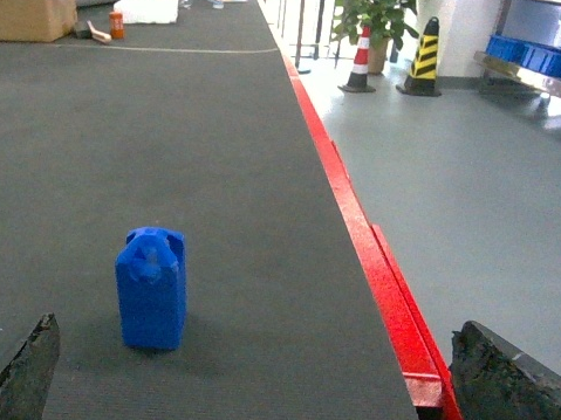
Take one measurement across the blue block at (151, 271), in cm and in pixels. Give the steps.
Real span ~ 9.8 cm
Opposite edges: (151, 227), (151, 349)
Span in pixels = 349 - 227 = 122 px
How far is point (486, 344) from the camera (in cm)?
8.8
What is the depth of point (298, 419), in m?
0.314
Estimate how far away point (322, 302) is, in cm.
42.1
